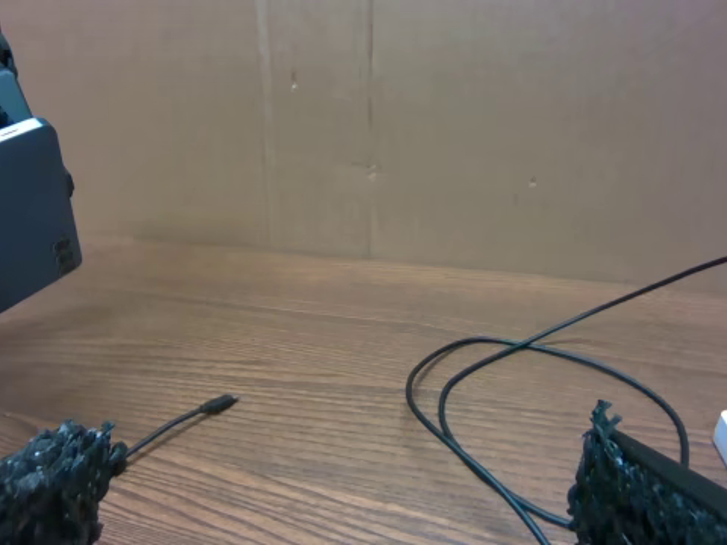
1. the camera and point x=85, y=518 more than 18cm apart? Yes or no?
No.
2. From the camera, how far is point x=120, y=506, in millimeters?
Approx. 306mm.
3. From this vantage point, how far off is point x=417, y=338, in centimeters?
Approx. 48cm.
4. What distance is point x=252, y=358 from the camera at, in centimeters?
Approx. 46cm.
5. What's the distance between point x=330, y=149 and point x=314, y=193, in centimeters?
Approx. 6cm.
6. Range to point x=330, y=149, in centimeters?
Approx. 63cm.
